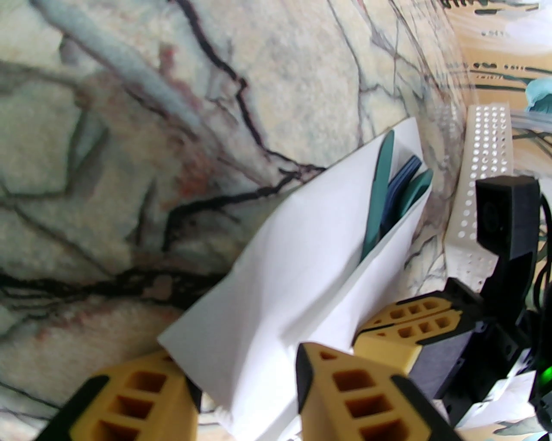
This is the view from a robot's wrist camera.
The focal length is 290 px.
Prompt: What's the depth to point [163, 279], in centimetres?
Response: 8.1cm.

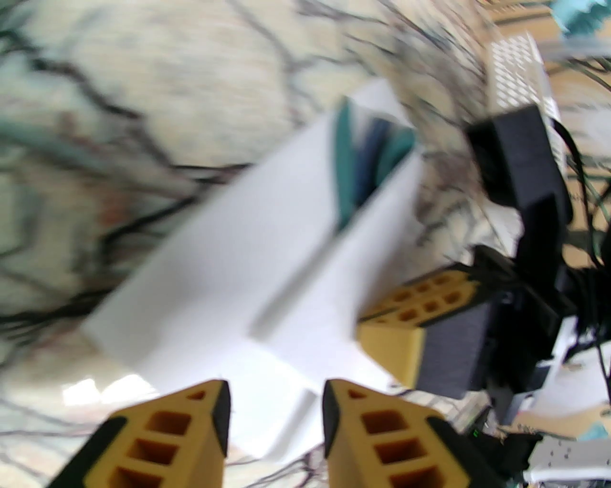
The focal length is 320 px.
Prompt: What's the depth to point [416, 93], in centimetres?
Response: 19.7cm.

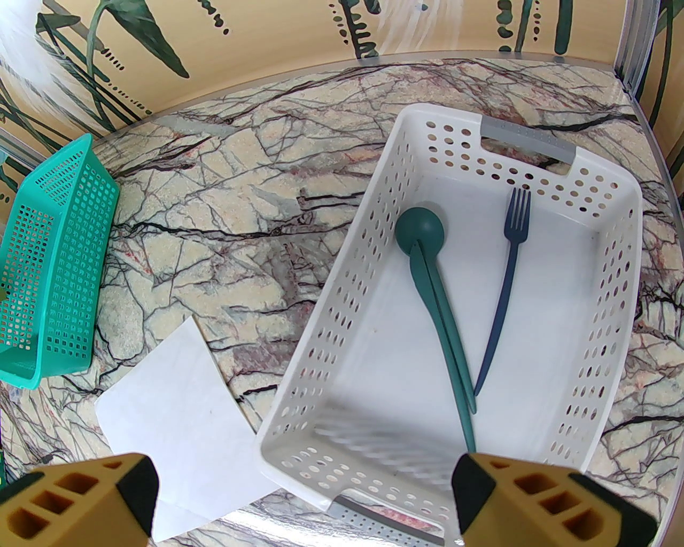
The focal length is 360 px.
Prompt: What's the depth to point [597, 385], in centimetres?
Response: 16.9cm.

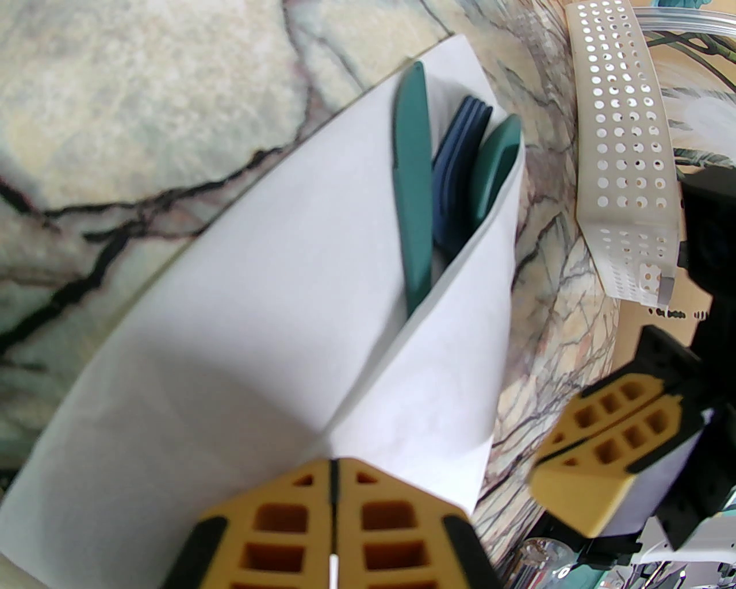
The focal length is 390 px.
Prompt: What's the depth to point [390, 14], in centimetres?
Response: 9.4cm.

